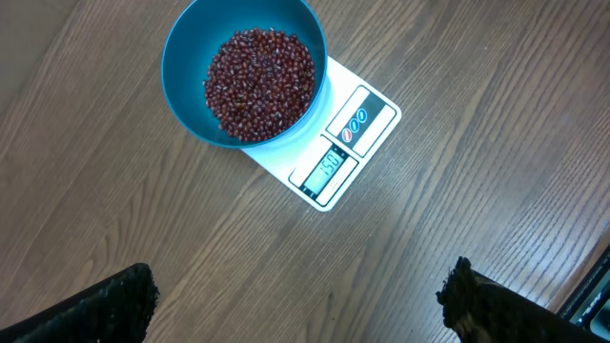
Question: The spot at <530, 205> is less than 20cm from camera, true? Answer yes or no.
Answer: no

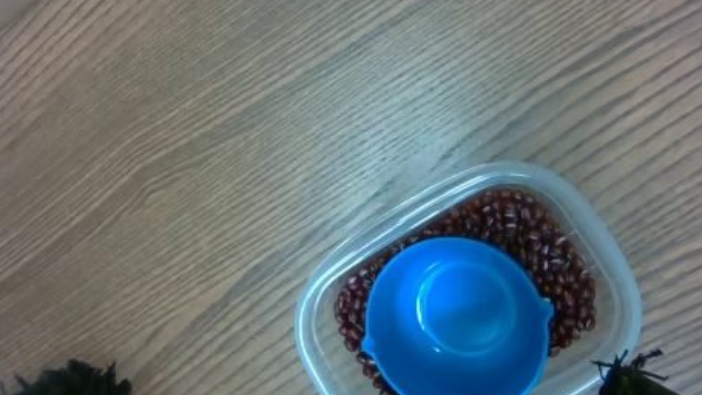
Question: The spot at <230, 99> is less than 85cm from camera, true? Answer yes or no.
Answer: yes

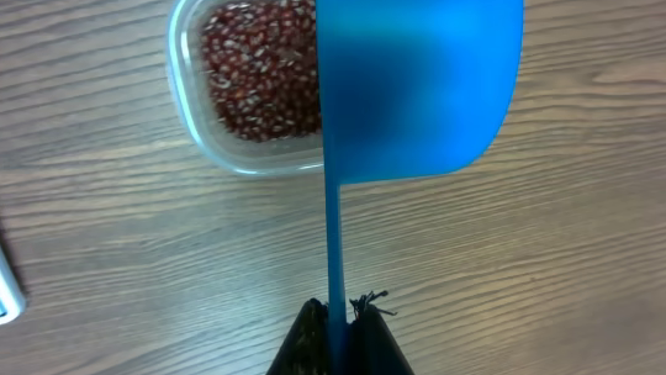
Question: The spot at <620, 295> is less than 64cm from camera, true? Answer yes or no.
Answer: yes

